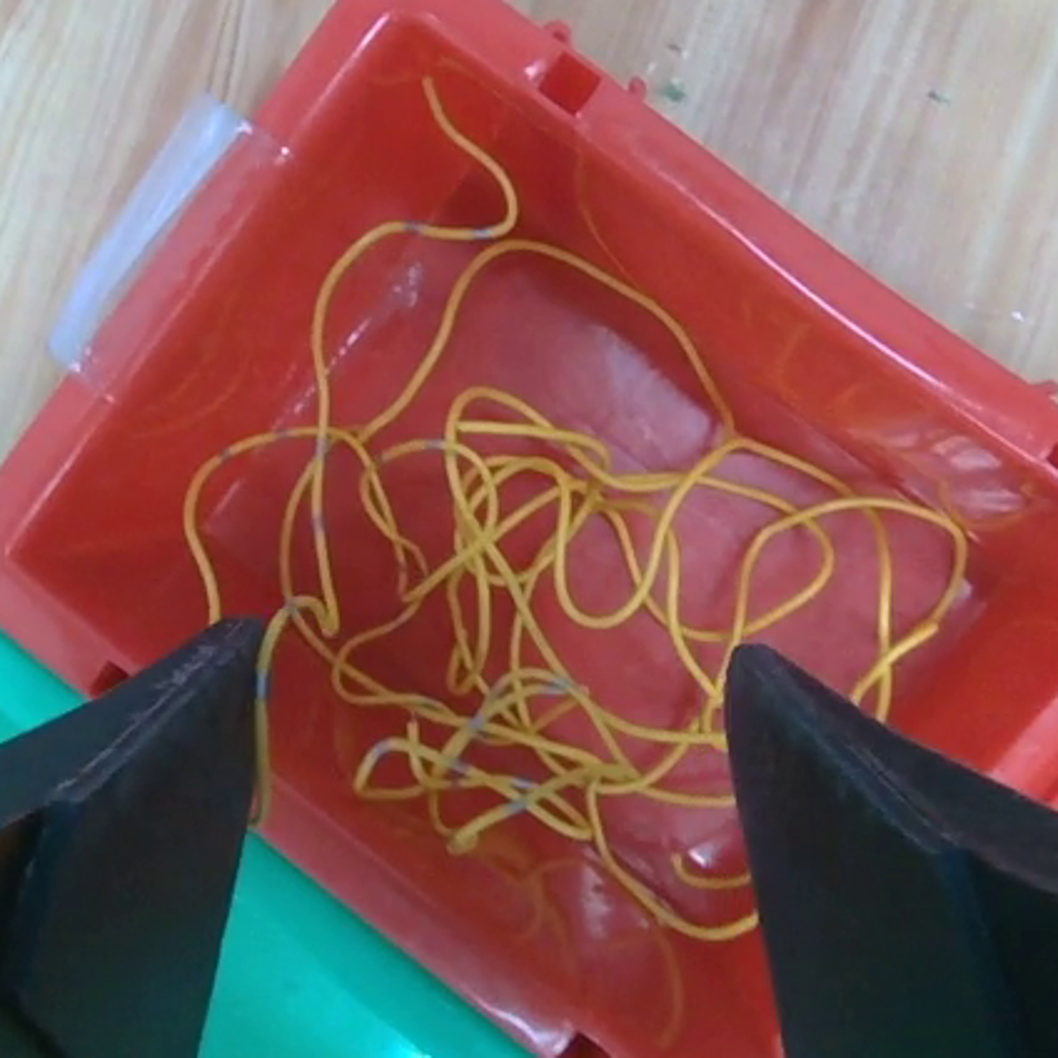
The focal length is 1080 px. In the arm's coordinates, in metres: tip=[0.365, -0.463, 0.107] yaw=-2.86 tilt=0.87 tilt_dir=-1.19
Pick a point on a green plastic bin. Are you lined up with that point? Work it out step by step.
Green plastic bin: pixel (338, 1031)
Going straight down, the gripper lands at: (543, 604)
Gap right in the image ≈ -0.045 m
Gap up in the image ≈ -0.099 m
Image right, in the arm's axes = (cos(yaw), sin(yaw)) = (cos(-2.86), sin(-2.86)) = (-0.961, -0.278)
Image up, in the arm's axes = (-sin(yaw), cos(yaw)) = (0.278, -0.961)
Move = gap right · image right + gap up · image up = -0.045 · (-0.961, -0.278) + (-0.099) · (0.278, -0.961) = (0.016, 0.108) m
New position = tip + move = (0.365, -0.463) + (0.016, 0.108) = (0.381, -0.355) m
Length of the move = √(0.016² + 0.108²) = 0.109 m
Lined up (within 0.02 m)? 0.109 ≥ 0.02, so no
